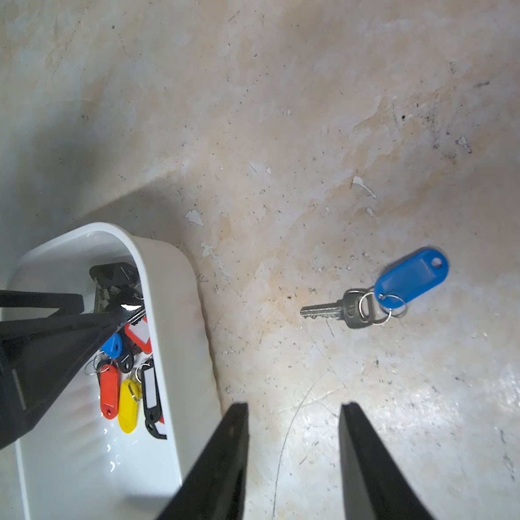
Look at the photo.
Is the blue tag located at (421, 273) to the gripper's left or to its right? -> right
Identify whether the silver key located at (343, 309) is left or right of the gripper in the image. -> right
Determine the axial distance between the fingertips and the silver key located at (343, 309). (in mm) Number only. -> 103
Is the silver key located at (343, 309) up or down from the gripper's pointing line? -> down
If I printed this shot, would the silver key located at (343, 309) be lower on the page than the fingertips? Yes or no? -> no
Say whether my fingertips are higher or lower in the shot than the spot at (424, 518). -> higher
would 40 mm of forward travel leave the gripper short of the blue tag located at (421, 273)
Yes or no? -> yes
